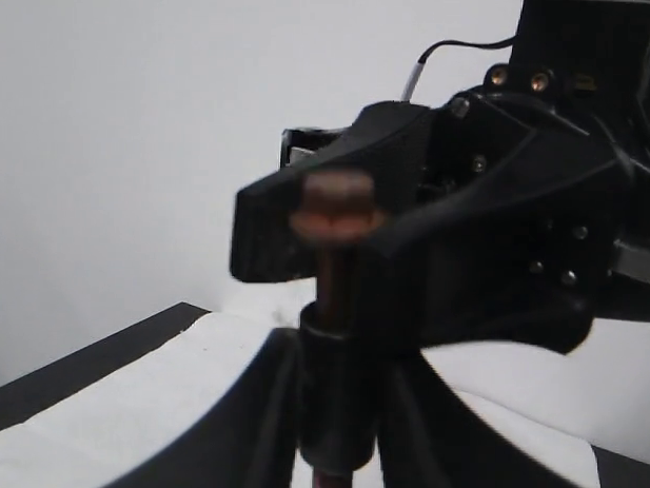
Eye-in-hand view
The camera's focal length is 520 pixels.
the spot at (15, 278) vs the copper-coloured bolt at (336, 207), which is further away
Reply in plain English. Between the copper-coloured bolt at (336, 207) and the spot at (15, 278), the one that lies farther from the camera is the spot at (15, 278).
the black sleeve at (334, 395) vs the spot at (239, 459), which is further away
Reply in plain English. Between the spot at (239, 459) and the black sleeve at (334, 395), the one that lies farther from the camera is the black sleeve at (334, 395).
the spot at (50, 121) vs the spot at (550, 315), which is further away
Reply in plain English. Between the spot at (550, 315) and the spot at (50, 121), the one that lies farther from the camera is the spot at (50, 121).
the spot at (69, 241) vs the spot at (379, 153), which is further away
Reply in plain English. Between the spot at (379, 153) and the spot at (69, 241), the one that lies farther from the camera is the spot at (69, 241).
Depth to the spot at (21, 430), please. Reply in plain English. The distance from the camera to the spot at (21, 430) is 54.2 cm.
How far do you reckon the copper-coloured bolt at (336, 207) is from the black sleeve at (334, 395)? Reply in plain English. From the copper-coloured bolt at (336, 207) to the black sleeve at (334, 395) it is 3.7 cm.
